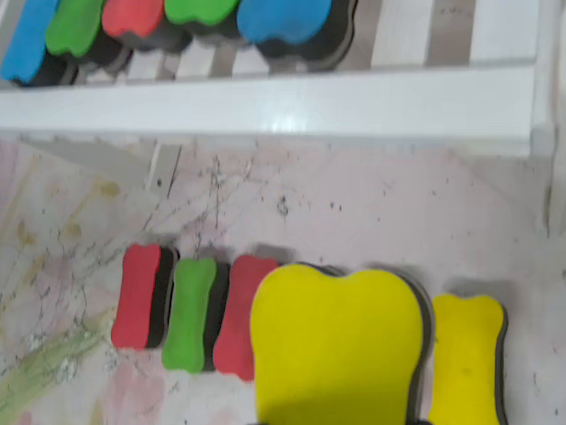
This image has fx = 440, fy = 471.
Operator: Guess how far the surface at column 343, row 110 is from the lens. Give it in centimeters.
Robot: 14.0 cm
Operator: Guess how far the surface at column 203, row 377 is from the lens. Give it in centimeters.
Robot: 32.1 cm
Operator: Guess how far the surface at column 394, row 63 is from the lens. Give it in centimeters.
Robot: 14.5 cm
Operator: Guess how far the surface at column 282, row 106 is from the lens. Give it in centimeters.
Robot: 15.3 cm
